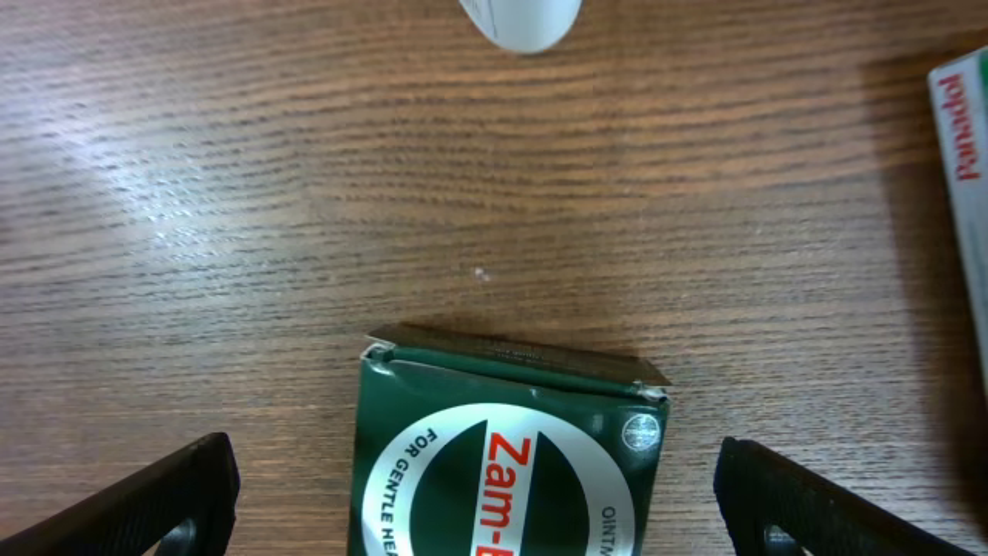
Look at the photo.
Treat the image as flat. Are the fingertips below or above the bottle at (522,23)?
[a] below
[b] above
a

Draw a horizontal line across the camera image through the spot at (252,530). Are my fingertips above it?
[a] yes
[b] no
a

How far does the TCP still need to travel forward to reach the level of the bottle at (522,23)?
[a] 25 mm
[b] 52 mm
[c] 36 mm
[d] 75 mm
b

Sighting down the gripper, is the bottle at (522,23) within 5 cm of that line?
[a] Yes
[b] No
b

